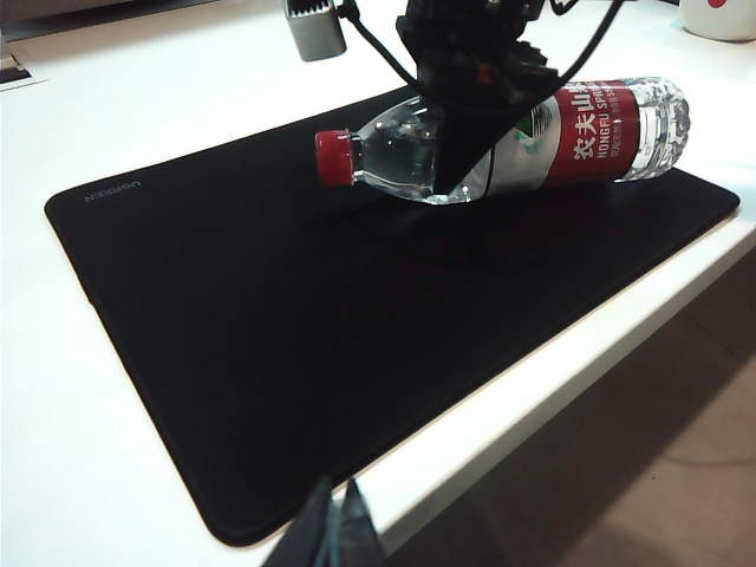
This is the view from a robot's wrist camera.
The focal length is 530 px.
lateral move to align with the red cap = left 25 mm
fingertips to the red cap along approach axis = 241 mm
